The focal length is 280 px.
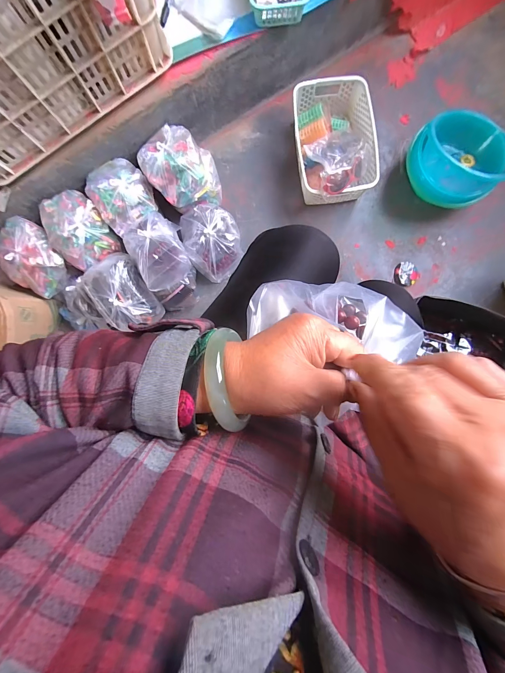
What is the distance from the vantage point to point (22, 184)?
62.6 cm

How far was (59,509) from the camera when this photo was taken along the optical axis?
0.14 meters

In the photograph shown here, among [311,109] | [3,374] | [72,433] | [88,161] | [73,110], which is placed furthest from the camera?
[311,109]

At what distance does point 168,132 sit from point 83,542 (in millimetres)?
755

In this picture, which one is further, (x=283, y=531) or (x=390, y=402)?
(x=283, y=531)

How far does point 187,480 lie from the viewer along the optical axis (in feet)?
0.55

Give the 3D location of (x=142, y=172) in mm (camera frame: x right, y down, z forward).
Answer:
(-252, -377, 646)

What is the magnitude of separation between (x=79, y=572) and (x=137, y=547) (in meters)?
0.03

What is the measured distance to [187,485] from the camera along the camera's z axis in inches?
6.50

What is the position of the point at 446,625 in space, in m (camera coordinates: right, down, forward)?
(0.115, 0.172, 0.167)

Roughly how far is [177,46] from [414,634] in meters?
0.96

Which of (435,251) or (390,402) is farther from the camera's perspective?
(435,251)

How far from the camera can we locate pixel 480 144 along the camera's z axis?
0.72 metres

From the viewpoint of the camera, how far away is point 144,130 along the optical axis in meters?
0.68

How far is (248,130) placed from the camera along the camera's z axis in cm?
82.5

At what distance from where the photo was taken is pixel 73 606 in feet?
0.39

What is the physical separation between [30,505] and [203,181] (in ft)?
2.29

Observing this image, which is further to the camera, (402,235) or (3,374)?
(402,235)

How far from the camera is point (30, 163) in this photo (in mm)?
598

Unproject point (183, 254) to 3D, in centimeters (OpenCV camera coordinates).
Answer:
(-15.9, -18.9, 64.5)

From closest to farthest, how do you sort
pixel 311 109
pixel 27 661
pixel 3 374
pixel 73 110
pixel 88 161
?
pixel 27 661 < pixel 3 374 < pixel 73 110 < pixel 88 161 < pixel 311 109

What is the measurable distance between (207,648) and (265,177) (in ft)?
3.01

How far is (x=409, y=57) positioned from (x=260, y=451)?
1.20 meters
